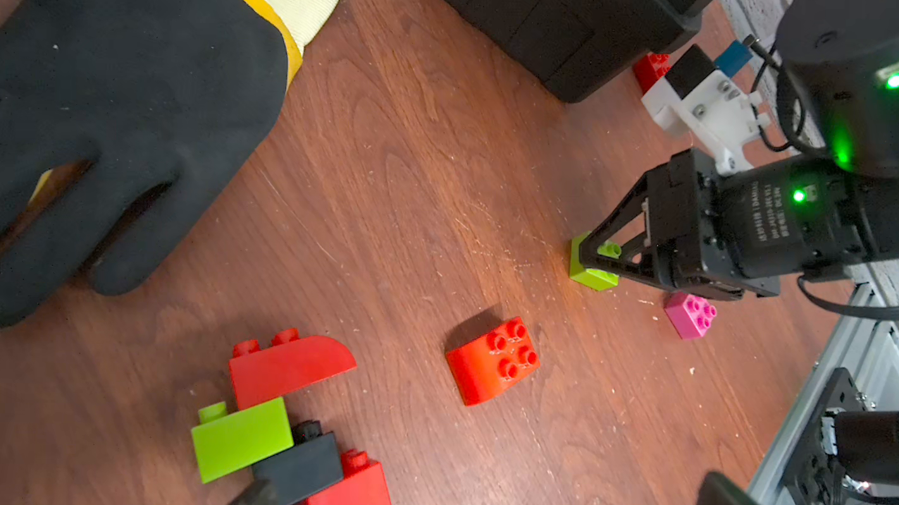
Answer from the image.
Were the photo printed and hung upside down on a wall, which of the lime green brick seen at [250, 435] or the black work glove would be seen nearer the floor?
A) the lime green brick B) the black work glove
B

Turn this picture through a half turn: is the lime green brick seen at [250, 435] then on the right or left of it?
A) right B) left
A

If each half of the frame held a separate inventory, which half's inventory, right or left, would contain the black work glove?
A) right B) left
B

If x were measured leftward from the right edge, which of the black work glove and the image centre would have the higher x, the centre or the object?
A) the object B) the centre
A

